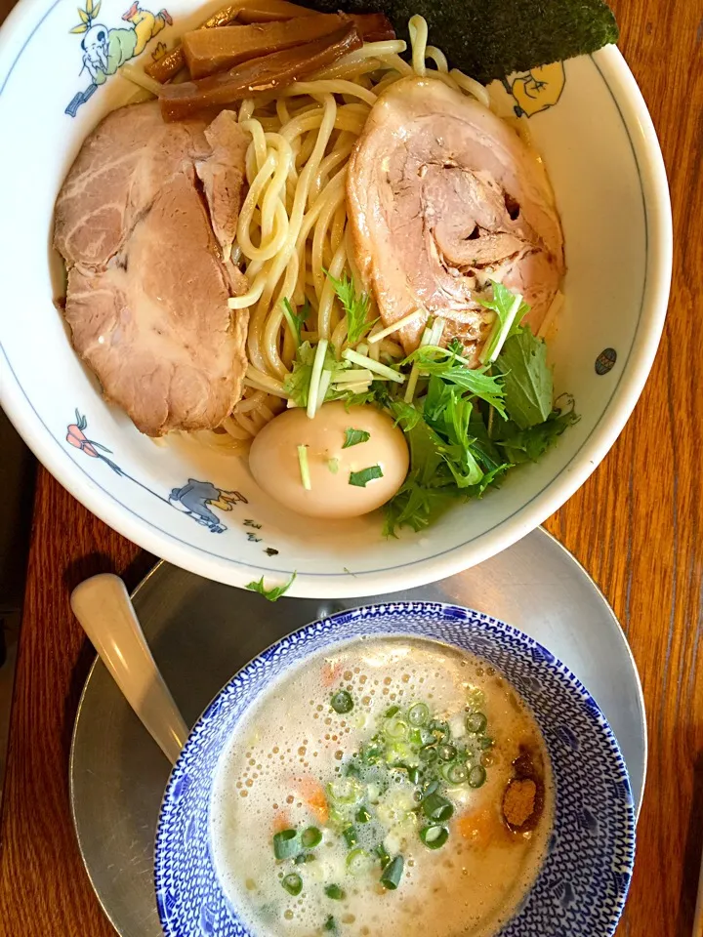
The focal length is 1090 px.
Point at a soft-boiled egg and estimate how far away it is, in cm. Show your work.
Location: (331, 460)
Endpoints: (249, 462), (407, 458)
Size in pixels = √((407 − 249)² + (462 − 458)²) = 158 px
True size ≈ 5.5 cm
Distance from the camera = focal length × true size / size in pixels = 1090 × 5.5 / 158 = 37.9 cm
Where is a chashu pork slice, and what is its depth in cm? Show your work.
Location: (156, 265)
Endpoints: (142, 104), (171, 427)
Size in pixels = √((171 − 142)² + (427 − 104)²) = 324 px
True size ≈ 11.1 cm
Distance from the camera = focal length × true size / size in pixels = 1090 × 11.1 / 324 = 37.3 cm
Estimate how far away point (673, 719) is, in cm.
42.8
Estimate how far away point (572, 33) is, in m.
0.362
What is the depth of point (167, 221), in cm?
37.6
